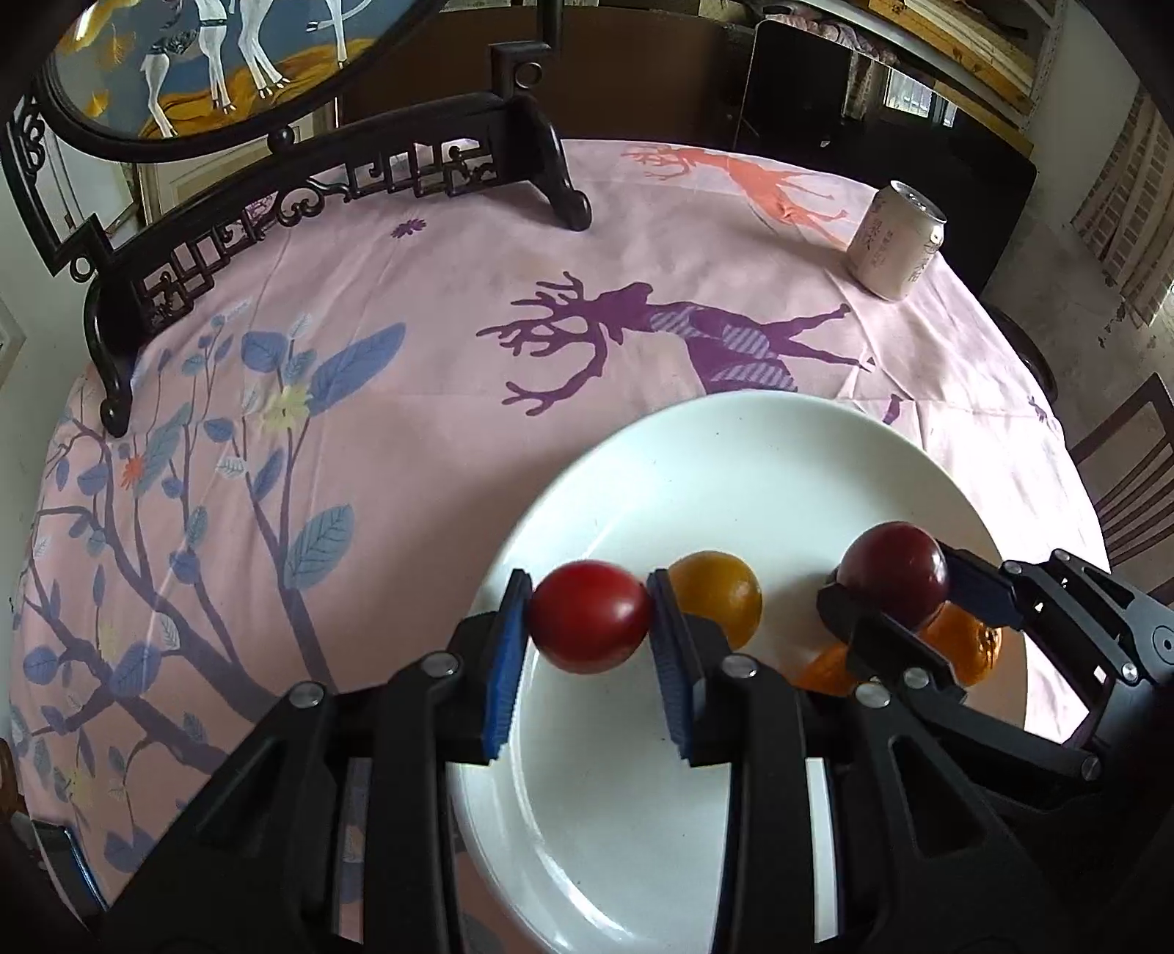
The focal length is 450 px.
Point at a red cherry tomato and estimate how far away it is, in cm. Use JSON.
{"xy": [588, 614], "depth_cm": 10.1}
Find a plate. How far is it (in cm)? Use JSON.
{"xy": [593, 833], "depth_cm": 11.6}
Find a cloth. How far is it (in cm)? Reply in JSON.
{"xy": [340, 439], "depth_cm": 18.9}
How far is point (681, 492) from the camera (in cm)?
17.3
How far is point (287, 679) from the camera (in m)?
0.138
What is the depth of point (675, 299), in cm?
25.4
